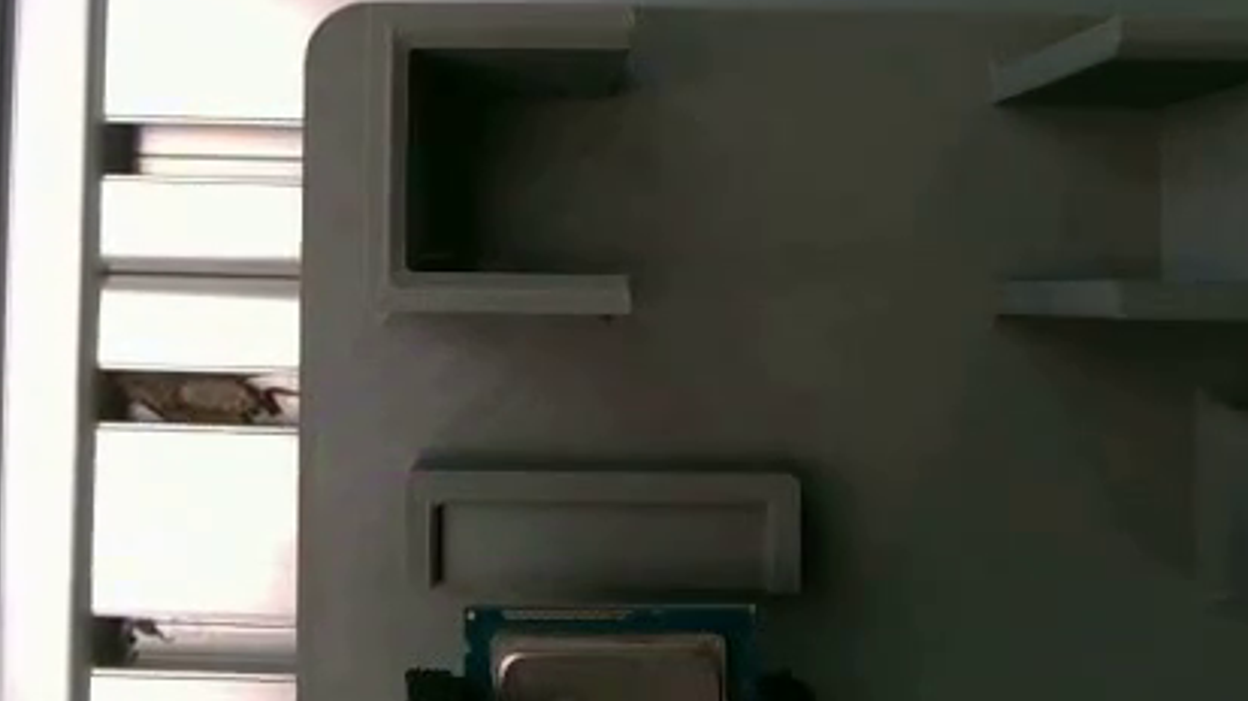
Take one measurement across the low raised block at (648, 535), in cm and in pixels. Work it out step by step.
Real size ≈ 5.7 cm
Edge pixels: (408, 530), (797, 539)
Size in the image = √((797 − 408)² + (539 − 530)²) = 389 px
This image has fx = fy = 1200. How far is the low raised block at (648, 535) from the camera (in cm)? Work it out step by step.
Distance from the camera = focal length × real size / size in the image = 1200 × 5.7 / 389 = 17.6 cm
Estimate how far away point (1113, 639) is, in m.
0.187
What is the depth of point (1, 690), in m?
0.193
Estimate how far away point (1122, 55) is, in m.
0.152
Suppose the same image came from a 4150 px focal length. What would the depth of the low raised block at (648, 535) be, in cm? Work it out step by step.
Distance from the camera = focal length × real size / size in the image = 4150 × 5.7 / 389 = 60.8 cm
